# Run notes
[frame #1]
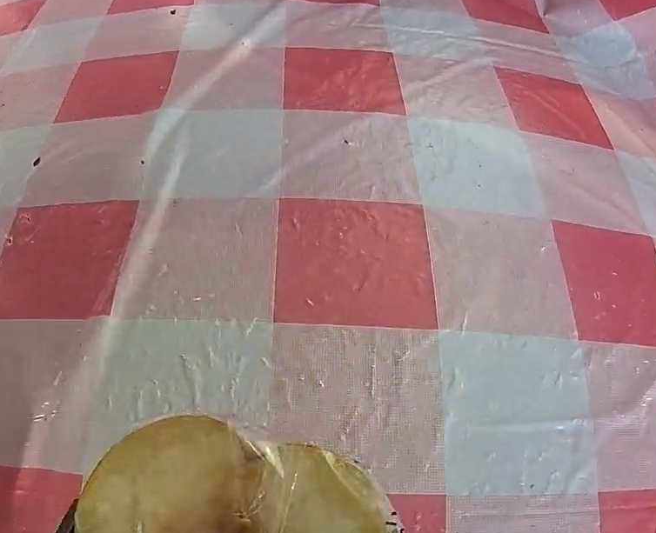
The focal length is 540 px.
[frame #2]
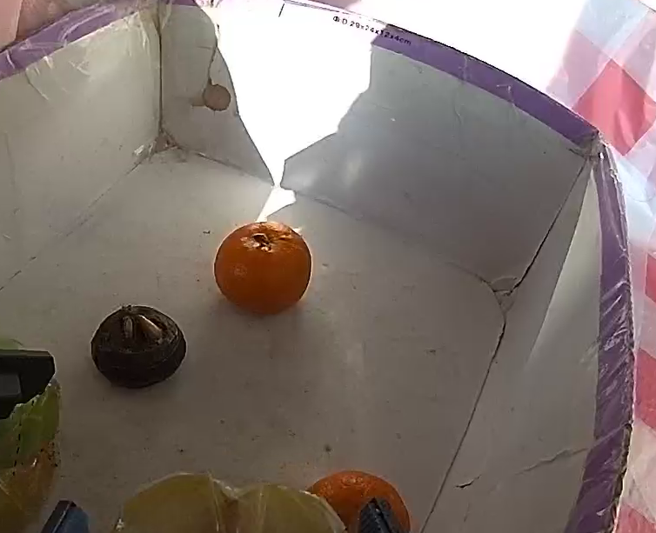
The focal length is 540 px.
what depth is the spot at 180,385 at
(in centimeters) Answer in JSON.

{"result_cm": 22.6}

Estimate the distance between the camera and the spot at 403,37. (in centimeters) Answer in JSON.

{"result_cm": 24.8}

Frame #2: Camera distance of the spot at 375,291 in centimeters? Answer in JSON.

{"result_cm": 28.3}

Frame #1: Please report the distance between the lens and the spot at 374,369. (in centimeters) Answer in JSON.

{"result_cm": 17.3}

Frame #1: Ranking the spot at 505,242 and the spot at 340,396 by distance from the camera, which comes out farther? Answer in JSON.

{"result": "spot at 505,242"}

